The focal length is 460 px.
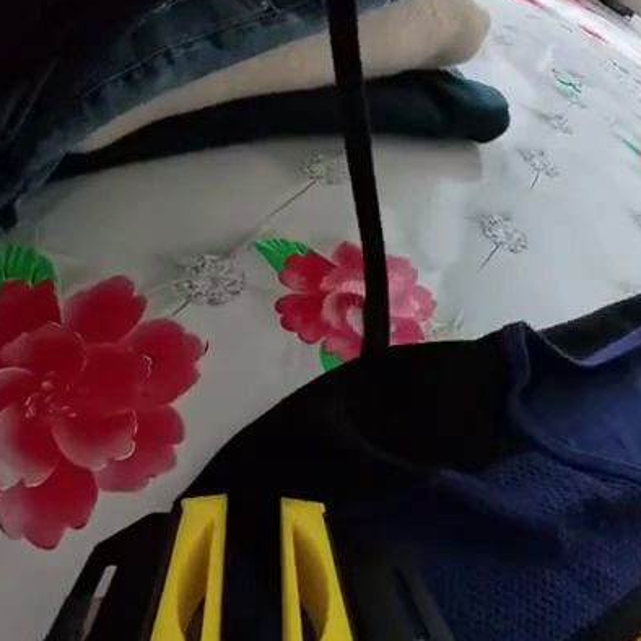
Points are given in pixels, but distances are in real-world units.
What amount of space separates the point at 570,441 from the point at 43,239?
383 mm

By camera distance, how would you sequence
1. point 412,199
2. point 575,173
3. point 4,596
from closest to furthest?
point 4,596, point 412,199, point 575,173

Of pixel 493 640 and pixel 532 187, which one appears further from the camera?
pixel 532 187

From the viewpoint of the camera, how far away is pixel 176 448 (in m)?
0.23

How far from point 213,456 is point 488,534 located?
157mm

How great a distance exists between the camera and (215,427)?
0.787ft

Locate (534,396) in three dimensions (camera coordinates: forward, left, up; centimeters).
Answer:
(28.1, -13.8, -3.9)

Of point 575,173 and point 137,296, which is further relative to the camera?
point 575,173

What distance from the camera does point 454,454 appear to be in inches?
9.65

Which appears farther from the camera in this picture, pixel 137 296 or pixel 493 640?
pixel 137 296

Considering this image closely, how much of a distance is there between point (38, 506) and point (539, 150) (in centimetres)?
58.1

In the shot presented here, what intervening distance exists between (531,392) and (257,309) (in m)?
0.18

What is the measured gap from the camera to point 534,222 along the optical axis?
0.41m

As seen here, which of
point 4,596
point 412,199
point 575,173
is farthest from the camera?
point 575,173

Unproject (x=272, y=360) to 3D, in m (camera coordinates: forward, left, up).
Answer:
(0.271, 0.028, -0.023)

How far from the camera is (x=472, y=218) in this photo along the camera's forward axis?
0.39 meters

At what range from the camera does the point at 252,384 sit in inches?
10.19

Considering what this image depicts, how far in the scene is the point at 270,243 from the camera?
0.33 metres

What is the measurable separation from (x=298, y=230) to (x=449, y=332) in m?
0.13

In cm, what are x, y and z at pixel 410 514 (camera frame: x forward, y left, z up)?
(22.5, -5.0, -9.8)

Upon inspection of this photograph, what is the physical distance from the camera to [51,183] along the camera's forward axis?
34.0cm

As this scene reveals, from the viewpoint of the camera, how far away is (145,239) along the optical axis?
0.31m

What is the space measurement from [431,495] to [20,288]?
0.29 metres
